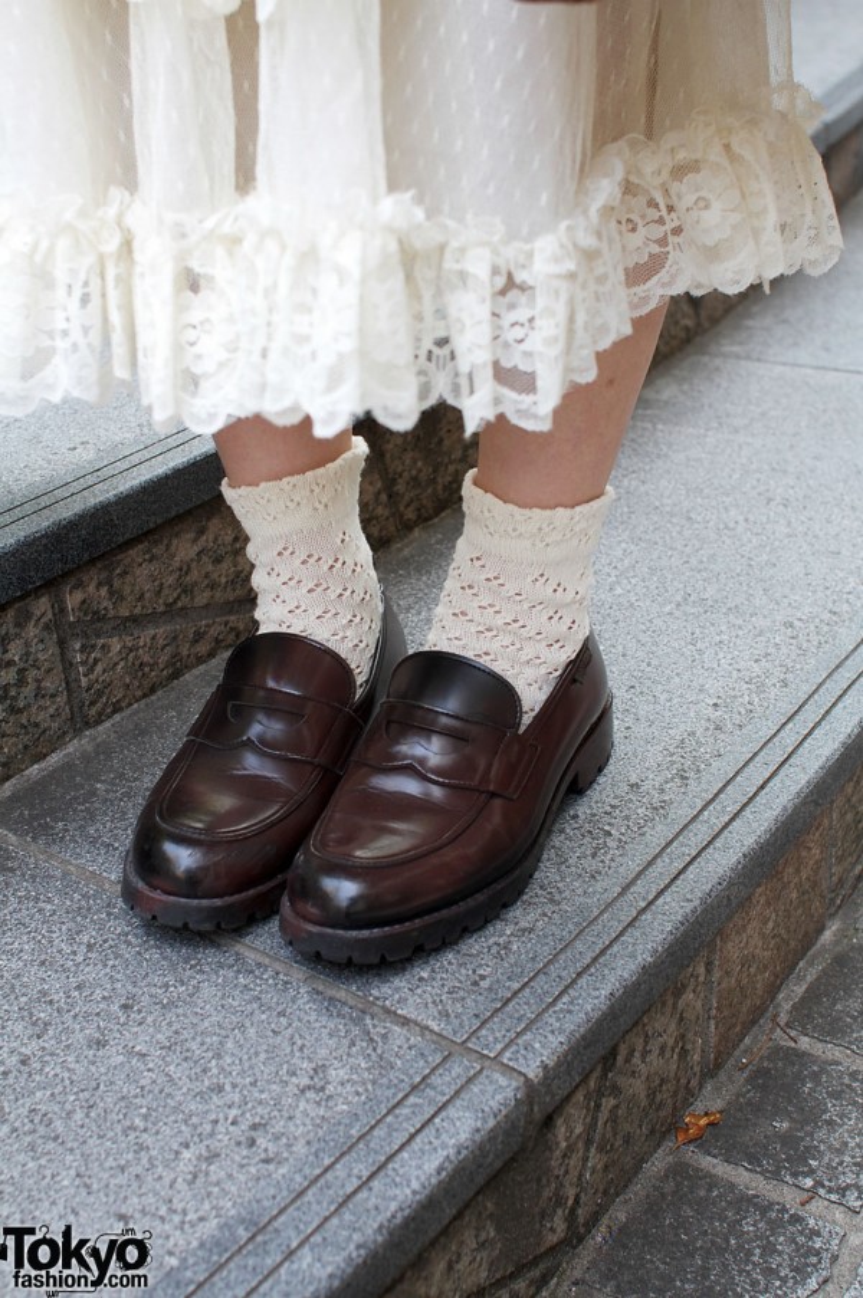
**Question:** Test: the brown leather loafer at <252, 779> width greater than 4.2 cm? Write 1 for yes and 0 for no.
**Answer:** 1

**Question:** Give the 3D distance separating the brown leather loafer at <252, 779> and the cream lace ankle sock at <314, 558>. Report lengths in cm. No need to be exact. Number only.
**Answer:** 13

